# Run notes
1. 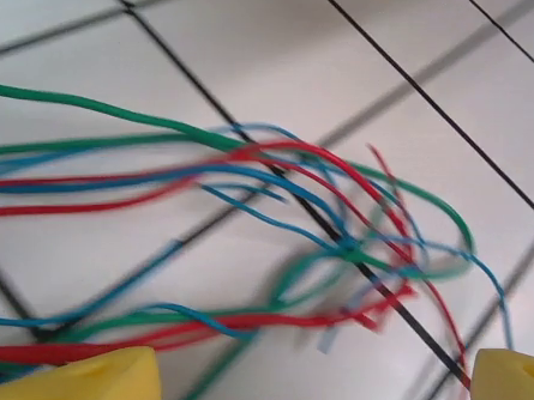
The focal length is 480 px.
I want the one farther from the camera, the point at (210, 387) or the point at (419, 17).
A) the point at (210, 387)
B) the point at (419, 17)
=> B
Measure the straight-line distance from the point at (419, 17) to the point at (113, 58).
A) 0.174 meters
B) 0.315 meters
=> A
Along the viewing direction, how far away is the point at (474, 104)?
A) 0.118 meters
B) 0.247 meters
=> B
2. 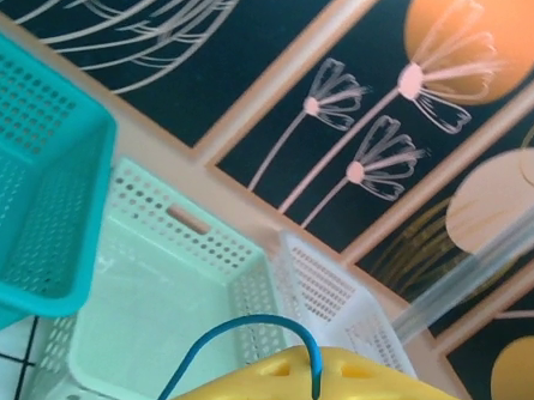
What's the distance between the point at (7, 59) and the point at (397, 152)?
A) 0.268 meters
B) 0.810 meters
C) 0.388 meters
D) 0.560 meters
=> D
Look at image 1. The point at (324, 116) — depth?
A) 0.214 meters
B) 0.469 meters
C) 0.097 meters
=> A
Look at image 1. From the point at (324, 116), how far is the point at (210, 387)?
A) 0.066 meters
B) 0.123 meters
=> B
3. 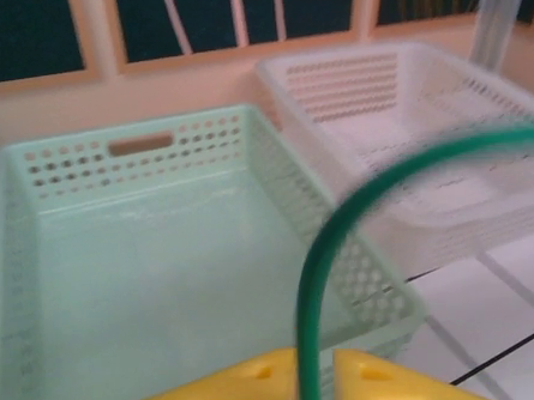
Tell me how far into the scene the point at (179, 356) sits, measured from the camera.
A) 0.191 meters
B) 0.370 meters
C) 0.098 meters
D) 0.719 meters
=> B
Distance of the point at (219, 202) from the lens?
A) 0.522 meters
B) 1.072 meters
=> A
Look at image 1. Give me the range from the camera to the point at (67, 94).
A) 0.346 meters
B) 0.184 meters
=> B
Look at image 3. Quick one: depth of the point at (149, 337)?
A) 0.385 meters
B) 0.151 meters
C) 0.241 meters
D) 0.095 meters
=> A
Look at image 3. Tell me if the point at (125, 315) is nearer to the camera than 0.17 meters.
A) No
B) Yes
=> A
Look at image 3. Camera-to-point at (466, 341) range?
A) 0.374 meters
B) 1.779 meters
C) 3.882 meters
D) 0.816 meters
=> A
